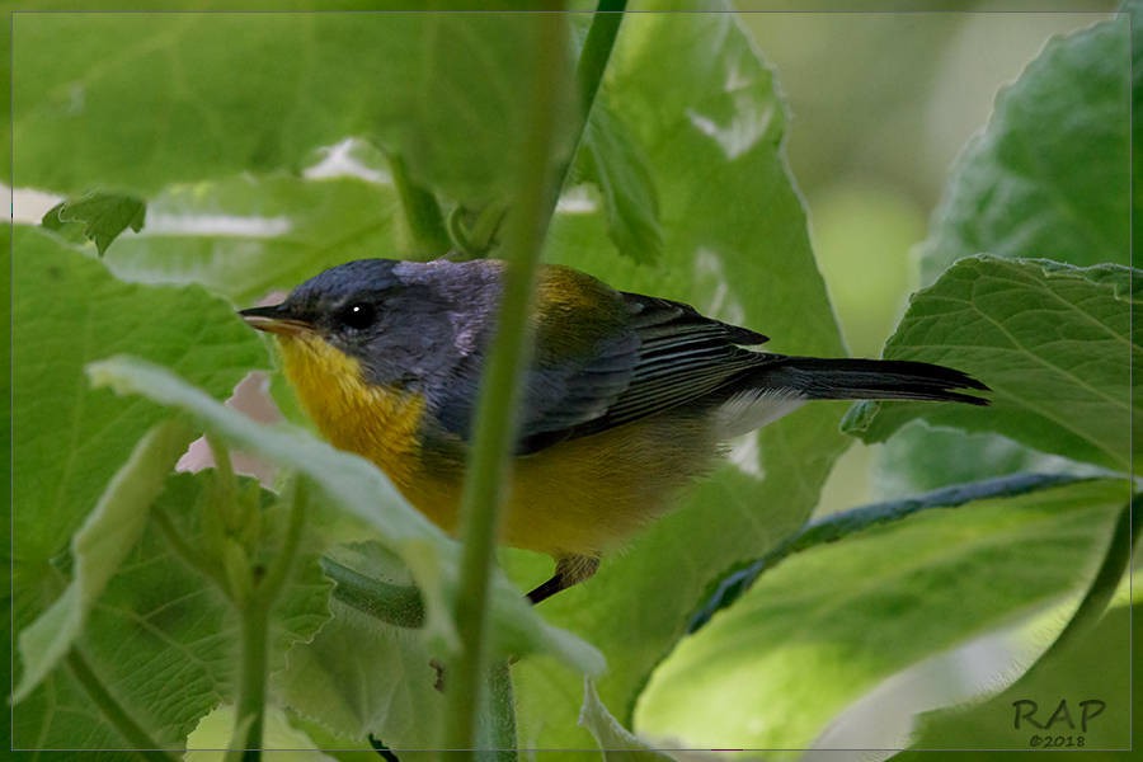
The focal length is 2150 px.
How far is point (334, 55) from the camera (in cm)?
20.5
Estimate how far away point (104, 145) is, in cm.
20.0
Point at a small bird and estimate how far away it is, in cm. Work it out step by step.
Pixel: (575, 391)
Edges: (286, 366), (987, 401)
Apparent size = sqrt((987 - 286)**2 + (401 - 366)**2) = 702 px
Real size ~ 9.8 cm
Distance = focal length * real size / apparent size = 2150 * 9.8 / 702 = 30.0 cm
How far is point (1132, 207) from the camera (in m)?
0.30
